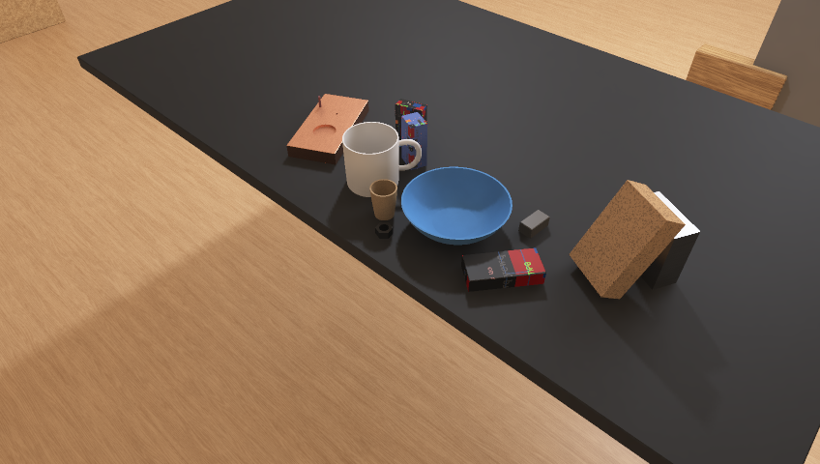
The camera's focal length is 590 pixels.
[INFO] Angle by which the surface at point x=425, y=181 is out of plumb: 29°
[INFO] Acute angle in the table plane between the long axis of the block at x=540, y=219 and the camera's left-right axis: 42°
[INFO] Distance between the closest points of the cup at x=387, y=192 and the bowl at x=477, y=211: 1.0 centimeters
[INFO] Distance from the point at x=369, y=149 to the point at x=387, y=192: 12.5 centimeters
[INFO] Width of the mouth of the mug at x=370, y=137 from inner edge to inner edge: 9.4 centimeters
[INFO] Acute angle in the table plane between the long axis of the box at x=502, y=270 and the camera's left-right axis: 8°
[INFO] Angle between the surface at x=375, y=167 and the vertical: 1°
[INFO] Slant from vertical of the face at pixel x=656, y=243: 0°
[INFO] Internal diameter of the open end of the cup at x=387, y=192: 4.1 centimeters
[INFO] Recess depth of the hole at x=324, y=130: 0.6 centimeters
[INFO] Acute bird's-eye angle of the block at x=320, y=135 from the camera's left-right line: 74°
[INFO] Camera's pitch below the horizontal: 44°
